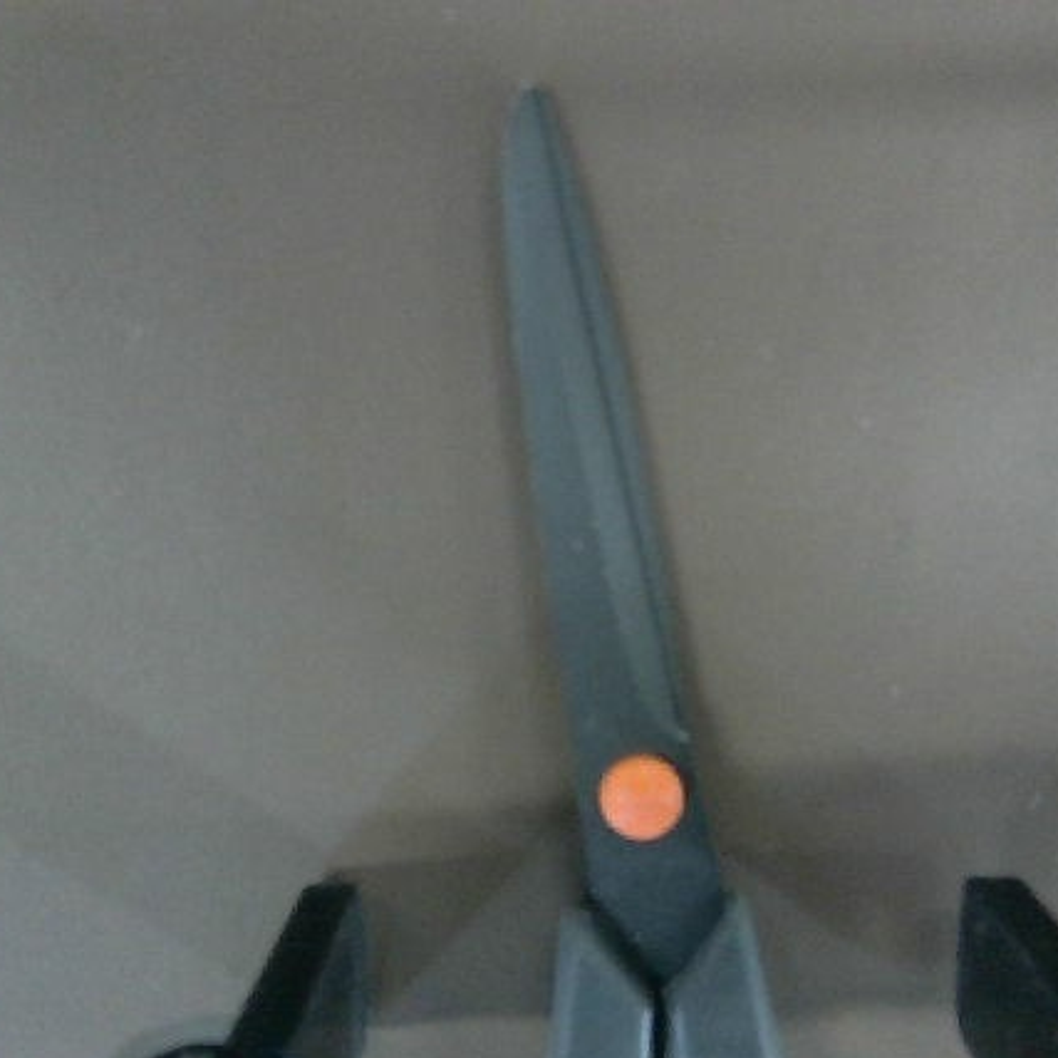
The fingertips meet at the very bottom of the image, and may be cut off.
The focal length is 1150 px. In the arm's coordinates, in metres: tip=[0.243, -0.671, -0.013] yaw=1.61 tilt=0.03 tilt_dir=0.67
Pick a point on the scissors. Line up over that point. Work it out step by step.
Scissors: pixel (610, 744)
Going straight down, the gripper lands at: (655, 1009)
Gap right in the image ≈ -0.006 m
Gap up in the image ≈ 0.042 m
Image right, in the arm's axes = (cos(yaw), sin(yaw)) = (cos(1.61), sin(1.61)) = (-0.039, 0.999)
Image up, in the arm's axes = (-sin(yaw), cos(yaw)) = (-0.999, -0.039)
Move = gap right * image right + gap up * image up = -0.006 * (-0.039, 0.999) + 0.042 * (-0.999, -0.039) = (-0.042, -0.008) m
New position = tip + move = (0.243, -0.671) + (-0.042, -0.008) = (0.201, -0.679) m
Length of the move = sqrt((-0.042)^2 + (-0.008)^2) = 0.043 m
Lined up already (within 0.02 m)? 0.043 >= 0.02, so no
